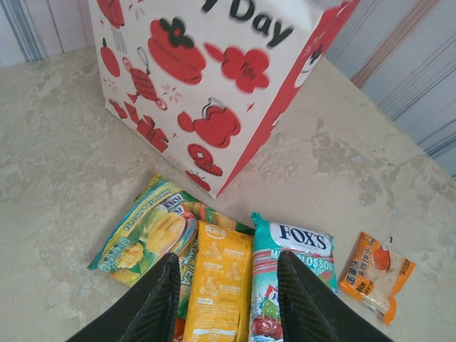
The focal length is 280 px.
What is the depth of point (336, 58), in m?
0.655
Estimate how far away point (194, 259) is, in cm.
30.4
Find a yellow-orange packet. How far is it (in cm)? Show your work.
Location: (379, 271)
Edges: (349, 267), (401, 289)
Apparent span = √((401 - 349)² + (289 - 267)²) = 56 px
Real span ≈ 7.4 cm
Depth = focal length · real span / apparent span = 280 · 7.4 / 56 = 37.0 cm
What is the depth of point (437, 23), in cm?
49.0
